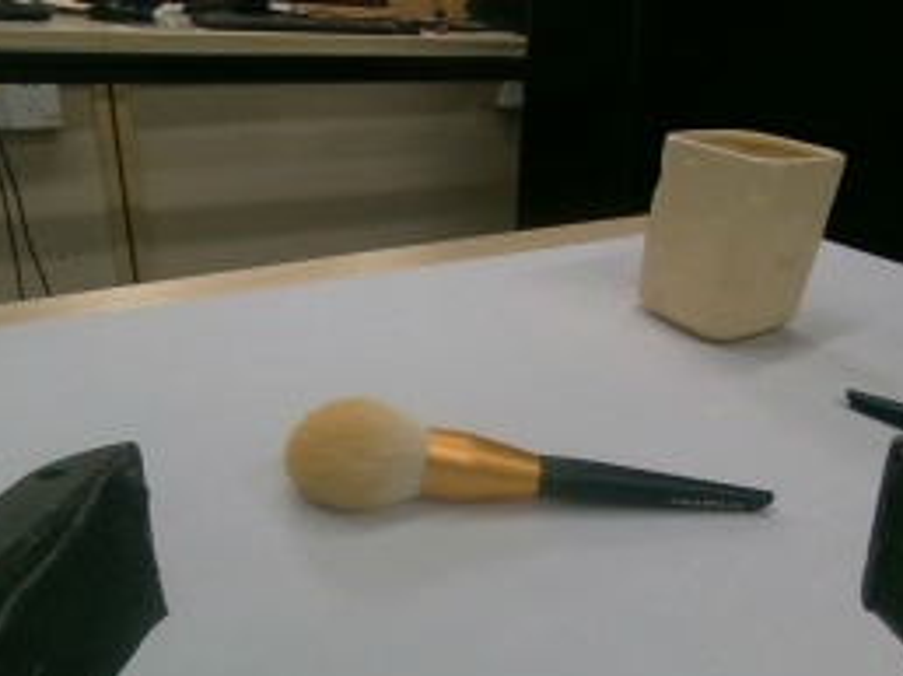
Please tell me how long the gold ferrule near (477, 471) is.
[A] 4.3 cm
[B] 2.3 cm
[A] 4.3 cm

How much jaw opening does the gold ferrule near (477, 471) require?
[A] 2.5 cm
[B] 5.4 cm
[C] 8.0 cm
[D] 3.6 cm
[A] 2.5 cm

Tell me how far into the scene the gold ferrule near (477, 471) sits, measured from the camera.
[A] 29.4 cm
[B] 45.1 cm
[A] 29.4 cm

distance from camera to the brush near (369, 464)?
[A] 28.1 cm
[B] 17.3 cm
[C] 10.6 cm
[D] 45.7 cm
[A] 28.1 cm

